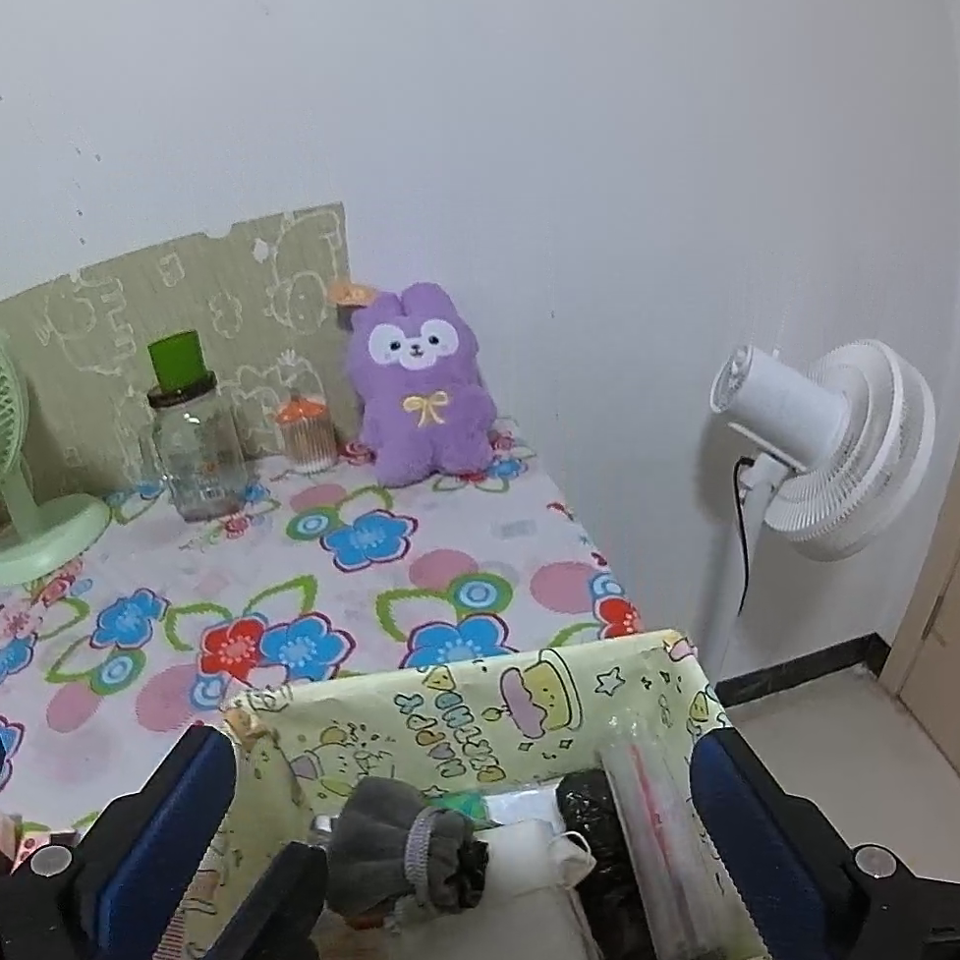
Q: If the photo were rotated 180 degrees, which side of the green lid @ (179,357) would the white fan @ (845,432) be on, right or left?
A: left
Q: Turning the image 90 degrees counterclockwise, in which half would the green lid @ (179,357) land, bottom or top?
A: bottom
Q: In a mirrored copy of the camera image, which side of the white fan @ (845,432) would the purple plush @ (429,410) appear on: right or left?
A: right
